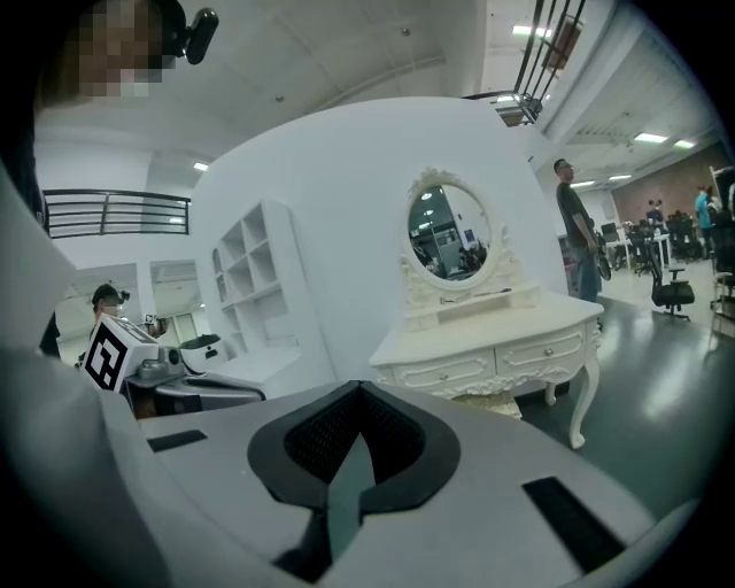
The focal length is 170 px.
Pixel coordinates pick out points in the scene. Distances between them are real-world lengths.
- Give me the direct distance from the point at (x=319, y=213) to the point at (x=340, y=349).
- About 38.4 in
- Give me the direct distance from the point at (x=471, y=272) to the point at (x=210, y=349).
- About 100.4 in
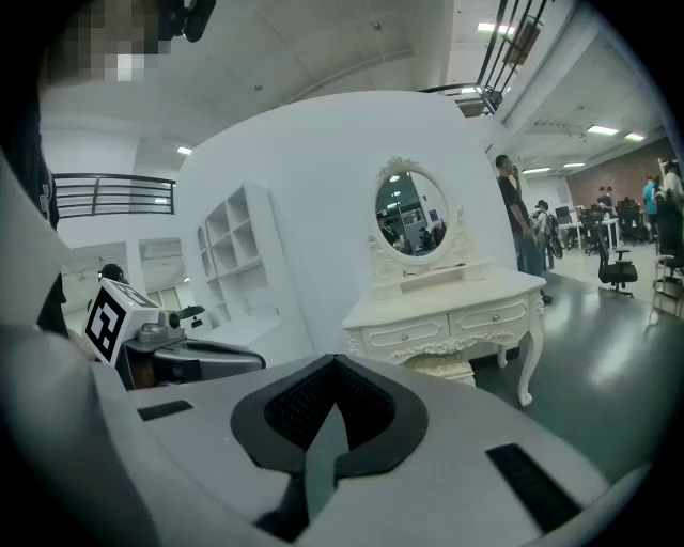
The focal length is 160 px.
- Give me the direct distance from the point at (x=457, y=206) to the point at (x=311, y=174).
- About 40.0 in
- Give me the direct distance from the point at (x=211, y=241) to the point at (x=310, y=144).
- About 48.4 in
